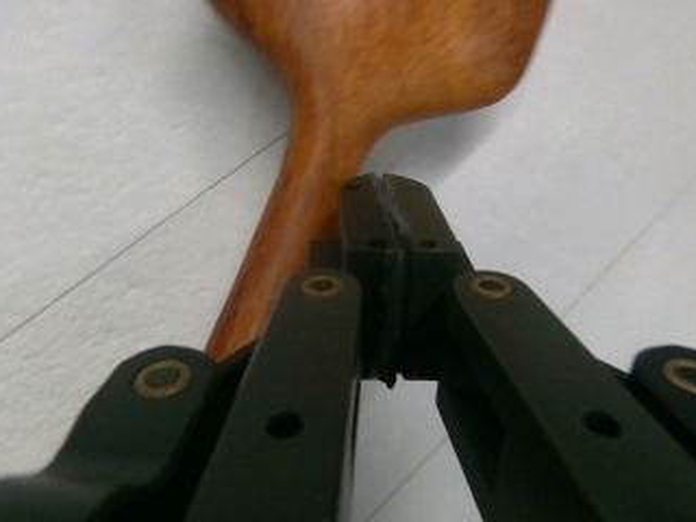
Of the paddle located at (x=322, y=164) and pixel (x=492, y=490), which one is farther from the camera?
The farther one is the paddle located at (x=322, y=164).
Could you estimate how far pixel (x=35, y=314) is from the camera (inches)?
Close to 4.4 in.
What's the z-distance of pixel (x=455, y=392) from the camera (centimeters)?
8.2 cm.
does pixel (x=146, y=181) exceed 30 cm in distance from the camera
no
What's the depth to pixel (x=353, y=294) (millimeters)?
I'd estimate 76 mm.
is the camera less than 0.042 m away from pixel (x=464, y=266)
no
